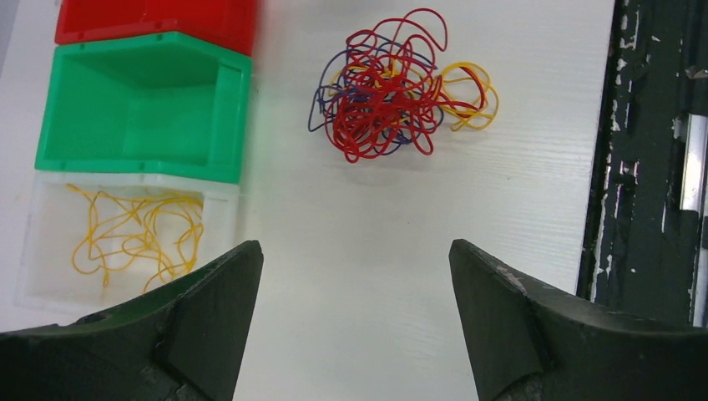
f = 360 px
The side offset from the fingertips to the translucent white bin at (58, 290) works out to 27 cm to the left.
Counting only the direction the gripper points, the translucent white bin is ahead of the jaw tips by 7 cm.
